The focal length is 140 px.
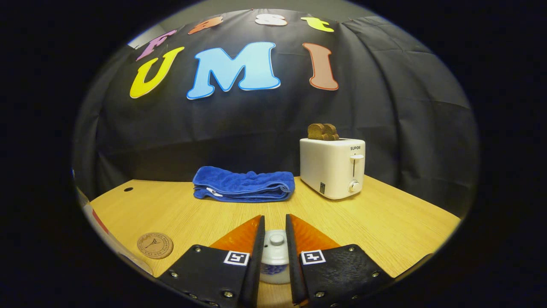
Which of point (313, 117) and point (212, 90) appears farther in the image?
point (313, 117)

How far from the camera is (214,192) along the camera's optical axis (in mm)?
355

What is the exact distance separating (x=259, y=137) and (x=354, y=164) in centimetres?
32.8

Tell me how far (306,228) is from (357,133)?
60.4 cm

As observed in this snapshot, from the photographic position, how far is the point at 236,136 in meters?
0.461

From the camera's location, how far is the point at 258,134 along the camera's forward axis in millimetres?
477

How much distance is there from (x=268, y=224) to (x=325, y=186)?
17.7 cm

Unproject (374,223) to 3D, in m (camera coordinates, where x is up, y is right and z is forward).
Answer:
(-0.148, 0.198, 0.183)

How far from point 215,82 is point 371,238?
2.143ft

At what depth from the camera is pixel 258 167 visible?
50.6 centimetres

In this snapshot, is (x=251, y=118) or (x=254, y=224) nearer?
(x=254, y=224)

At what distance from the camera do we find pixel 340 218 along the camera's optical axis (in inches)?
9.08

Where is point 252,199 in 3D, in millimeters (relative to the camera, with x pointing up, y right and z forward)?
(-125, -55, 342)

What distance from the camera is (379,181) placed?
0.371 m

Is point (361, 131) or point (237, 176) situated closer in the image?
point (237, 176)

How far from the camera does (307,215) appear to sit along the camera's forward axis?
0.860 feet

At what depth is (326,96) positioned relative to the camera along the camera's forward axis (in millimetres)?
499
